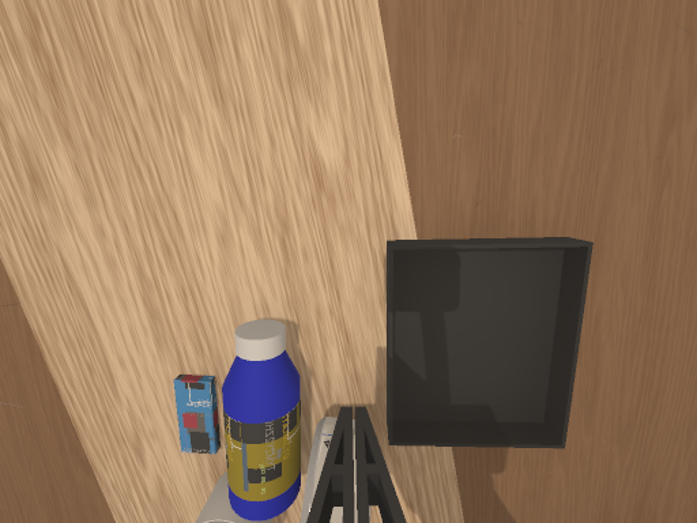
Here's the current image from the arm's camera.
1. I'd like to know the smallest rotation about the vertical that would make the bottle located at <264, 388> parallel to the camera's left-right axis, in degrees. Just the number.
88
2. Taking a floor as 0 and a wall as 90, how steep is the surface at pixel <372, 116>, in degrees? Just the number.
0
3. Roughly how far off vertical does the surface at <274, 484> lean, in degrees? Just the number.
59
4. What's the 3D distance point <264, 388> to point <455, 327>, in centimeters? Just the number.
12.6
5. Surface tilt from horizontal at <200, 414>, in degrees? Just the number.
0
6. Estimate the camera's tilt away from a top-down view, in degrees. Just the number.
12
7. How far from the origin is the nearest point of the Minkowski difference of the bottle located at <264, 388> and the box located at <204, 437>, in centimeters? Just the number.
2.1
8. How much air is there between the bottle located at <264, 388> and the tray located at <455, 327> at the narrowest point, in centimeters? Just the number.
5.7
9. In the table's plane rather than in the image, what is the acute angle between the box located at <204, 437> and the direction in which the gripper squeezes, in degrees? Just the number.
87
